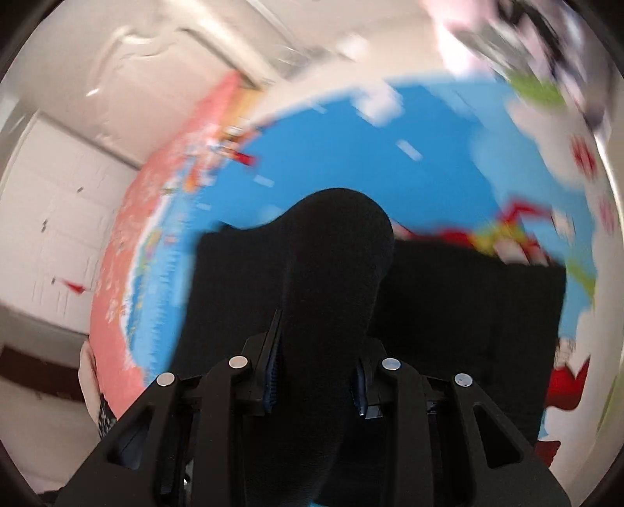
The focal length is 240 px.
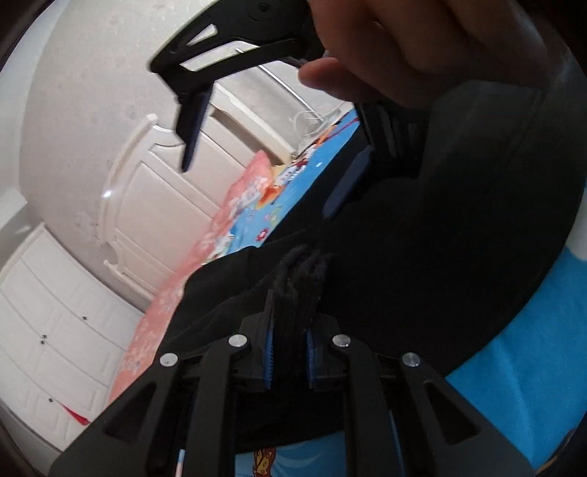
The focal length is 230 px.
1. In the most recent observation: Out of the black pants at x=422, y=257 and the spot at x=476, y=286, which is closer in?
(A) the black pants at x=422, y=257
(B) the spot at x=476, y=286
(B) the spot at x=476, y=286
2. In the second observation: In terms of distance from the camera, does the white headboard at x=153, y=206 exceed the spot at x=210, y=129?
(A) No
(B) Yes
(B) Yes
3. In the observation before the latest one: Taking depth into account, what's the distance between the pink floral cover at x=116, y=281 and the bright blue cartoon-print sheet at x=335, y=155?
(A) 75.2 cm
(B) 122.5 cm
(B) 122.5 cm
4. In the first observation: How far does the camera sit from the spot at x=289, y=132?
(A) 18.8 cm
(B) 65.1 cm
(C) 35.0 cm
(C) 35.0 cm
